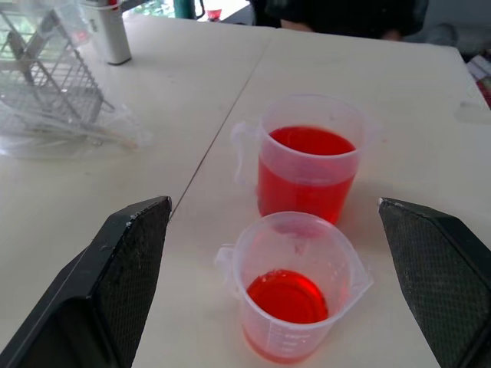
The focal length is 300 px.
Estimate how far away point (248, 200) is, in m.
0.321
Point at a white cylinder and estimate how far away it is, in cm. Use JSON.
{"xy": [108, 31], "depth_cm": 50.8}
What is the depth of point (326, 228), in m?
0.205
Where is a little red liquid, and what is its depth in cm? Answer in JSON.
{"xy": [285, 294], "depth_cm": 23.2}
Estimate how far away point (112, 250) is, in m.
0.065
